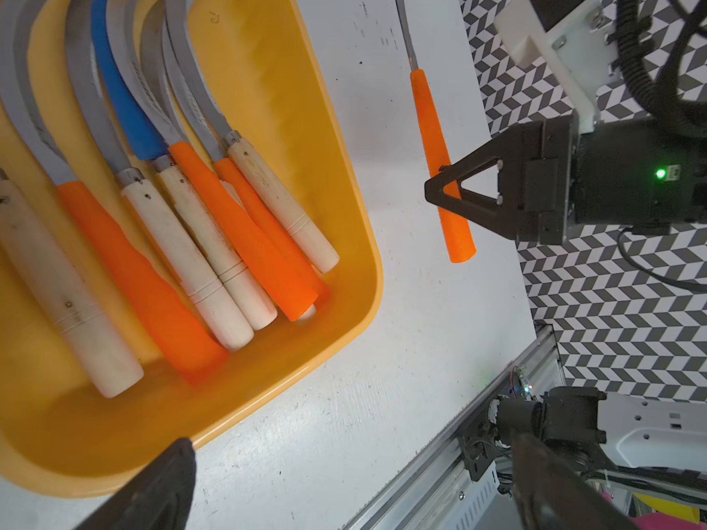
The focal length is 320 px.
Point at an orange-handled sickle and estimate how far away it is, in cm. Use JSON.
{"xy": [274, 271], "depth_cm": 23.8}
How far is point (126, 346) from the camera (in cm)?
19.7
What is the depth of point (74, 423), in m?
0.189
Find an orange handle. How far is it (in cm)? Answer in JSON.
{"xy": [194, 354], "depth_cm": 21.9}
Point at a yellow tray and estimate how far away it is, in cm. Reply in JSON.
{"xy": [67, 441], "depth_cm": 17.4}
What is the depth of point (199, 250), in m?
0.232
